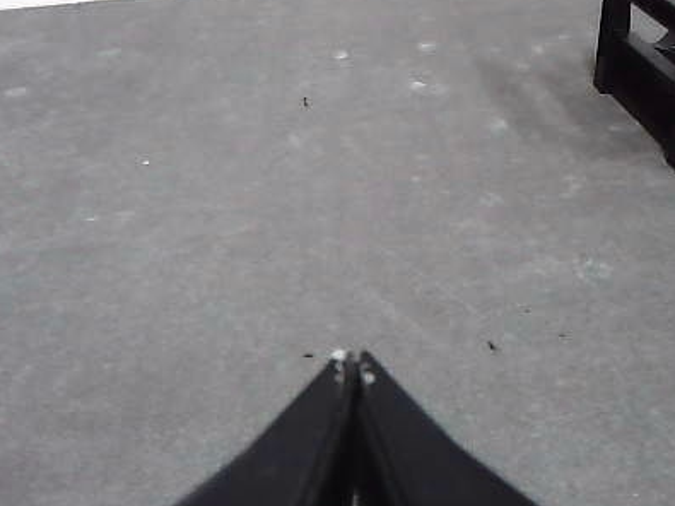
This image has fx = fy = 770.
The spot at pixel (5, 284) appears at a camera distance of 0.37 meters.
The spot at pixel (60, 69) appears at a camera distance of 0.60 meters.
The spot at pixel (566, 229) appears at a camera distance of 0.37 meters.
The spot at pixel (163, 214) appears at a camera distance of 0.41 meters.
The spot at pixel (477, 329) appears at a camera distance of 0.32 meters.
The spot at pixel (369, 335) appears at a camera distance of 0.32 meters.
